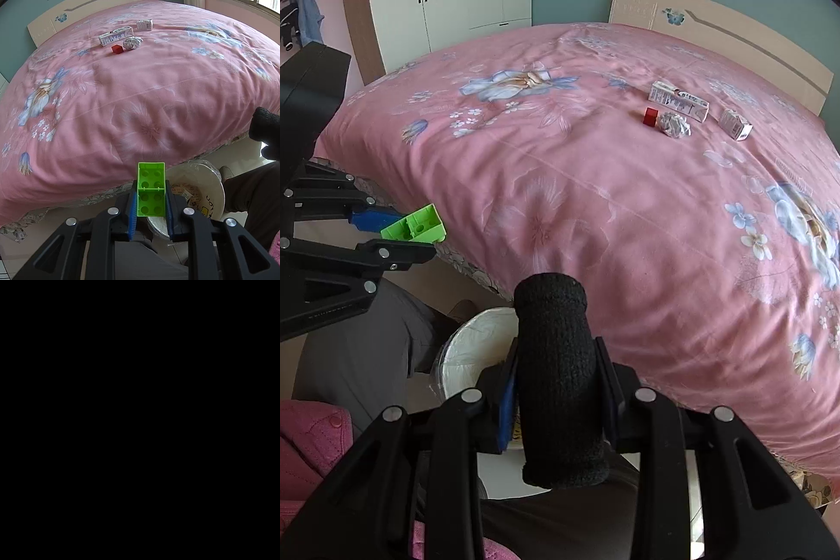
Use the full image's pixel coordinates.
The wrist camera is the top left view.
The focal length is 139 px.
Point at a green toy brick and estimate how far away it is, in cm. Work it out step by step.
Location: (151, 188)
Endpoints: (136, 189), (165, 189)
Size in the image = 165 - 136 = 29 px
Real size: about 2.2 cm
Depth = focal length * real size / size in the image = 139 * 2.2 / 29 = 10.5 cm
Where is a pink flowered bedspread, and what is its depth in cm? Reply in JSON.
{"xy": [150, 90], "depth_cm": 22.7}
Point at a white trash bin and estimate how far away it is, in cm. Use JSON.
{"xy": [215, 188], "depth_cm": 41.0}
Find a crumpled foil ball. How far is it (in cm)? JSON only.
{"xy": [132, 42], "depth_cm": 28.7}
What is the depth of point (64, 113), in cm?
23.6
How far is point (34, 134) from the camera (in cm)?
23.2
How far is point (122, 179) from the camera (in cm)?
29.0
